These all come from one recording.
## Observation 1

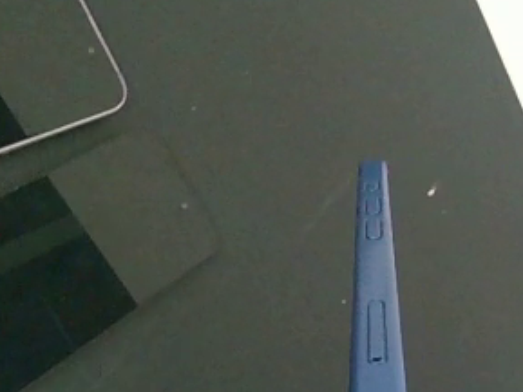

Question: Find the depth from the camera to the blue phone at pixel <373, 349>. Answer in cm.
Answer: The scene depth at the blue phone at pixel <373, 349> is 10cm.

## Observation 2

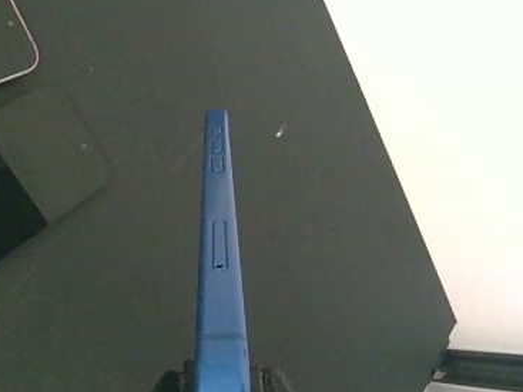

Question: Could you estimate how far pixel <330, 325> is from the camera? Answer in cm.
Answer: Looking through the camera, pixel <330, 325> is about 48cm away.

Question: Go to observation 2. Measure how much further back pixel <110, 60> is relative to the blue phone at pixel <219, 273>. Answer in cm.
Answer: How much farther pixel <110, 60> is than the blue phone at pixel <219, 273> from the camera: 25cm.

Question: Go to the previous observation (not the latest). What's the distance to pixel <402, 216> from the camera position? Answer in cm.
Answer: The distance from the camera to pixel <402, 216> comes out to 44cm.

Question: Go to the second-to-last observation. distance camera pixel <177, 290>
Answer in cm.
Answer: The picture puts pixel <177, 290> at a depth of 34cm.

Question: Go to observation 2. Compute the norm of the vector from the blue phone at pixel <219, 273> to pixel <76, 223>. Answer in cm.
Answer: The blue phone at pixel <219, 273> and pixel <76, 223> are 24cm apart.

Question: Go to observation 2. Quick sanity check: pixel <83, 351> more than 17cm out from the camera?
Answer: Yes.

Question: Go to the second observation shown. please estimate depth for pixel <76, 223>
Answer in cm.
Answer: The picture puts pixel <76, 223> at a depth of 32cm.

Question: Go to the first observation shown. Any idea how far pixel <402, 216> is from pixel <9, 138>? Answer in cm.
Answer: As the crow flies, pixel <402, 216> to pixel <9, 138> is 23cm.

